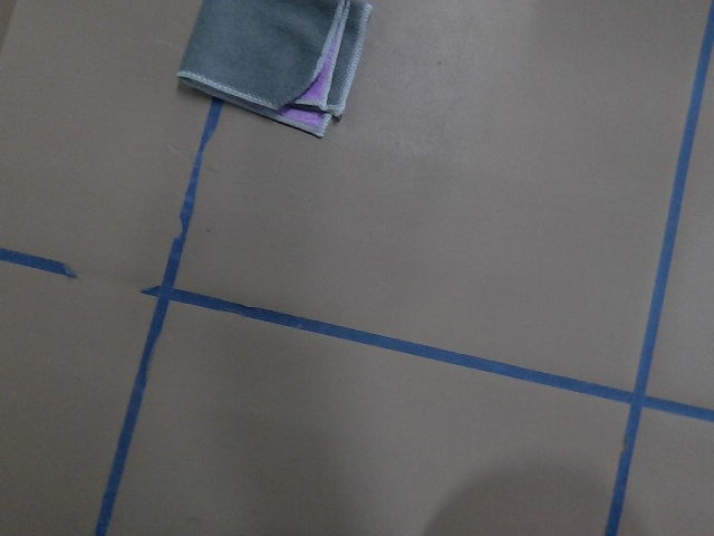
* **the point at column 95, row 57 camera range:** 434 millimeters
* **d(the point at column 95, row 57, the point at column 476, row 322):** 391 millimeters
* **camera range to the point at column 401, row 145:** 439 millimeters
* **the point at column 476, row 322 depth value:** 431 millimeters
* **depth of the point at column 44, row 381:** 415 millimeters
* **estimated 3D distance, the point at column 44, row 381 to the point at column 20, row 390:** 20 millimeters
